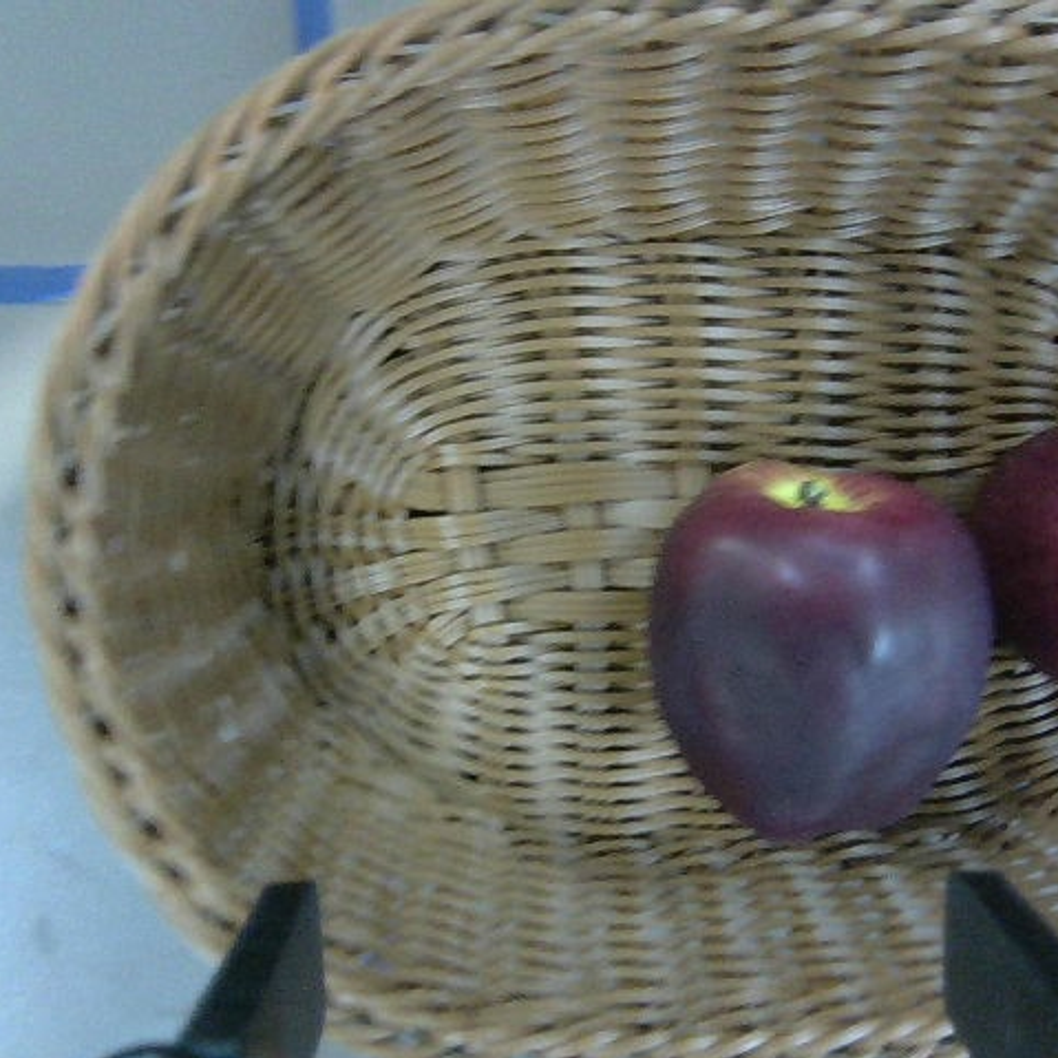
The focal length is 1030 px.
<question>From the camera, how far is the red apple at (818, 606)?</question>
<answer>22.2 cm</answer>
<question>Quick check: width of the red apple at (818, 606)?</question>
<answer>7.6 cm</answer>
